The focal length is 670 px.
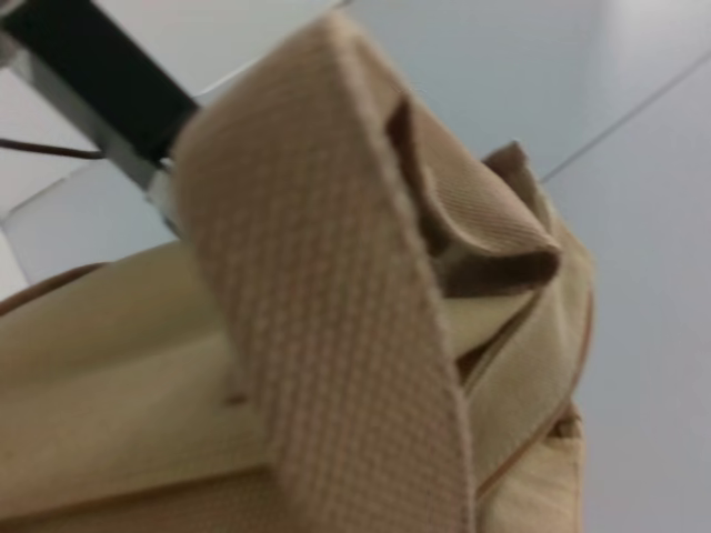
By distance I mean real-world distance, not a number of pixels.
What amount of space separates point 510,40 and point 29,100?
1.764 ft

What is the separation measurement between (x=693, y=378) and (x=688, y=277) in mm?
92

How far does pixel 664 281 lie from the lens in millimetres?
581

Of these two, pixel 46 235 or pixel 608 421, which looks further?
pixel 46 235

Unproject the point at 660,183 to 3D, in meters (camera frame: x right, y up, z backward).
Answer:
(0.278, 0.079, -0.634)

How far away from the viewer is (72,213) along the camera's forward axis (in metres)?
0.765

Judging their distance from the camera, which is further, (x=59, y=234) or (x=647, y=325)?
(x=59, y=234)

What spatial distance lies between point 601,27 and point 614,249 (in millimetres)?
298

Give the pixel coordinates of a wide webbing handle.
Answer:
(334, 279)

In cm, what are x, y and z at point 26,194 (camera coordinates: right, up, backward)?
(-39.2, 8.5, -79.0)

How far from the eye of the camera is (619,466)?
51.1cm

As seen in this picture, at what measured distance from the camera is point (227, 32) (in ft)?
2.578

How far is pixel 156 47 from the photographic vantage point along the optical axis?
741 millimetres

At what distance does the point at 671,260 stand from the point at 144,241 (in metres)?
0.513

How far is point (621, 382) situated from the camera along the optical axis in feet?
1.779

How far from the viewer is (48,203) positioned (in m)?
0.781

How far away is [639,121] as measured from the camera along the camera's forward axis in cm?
67.8
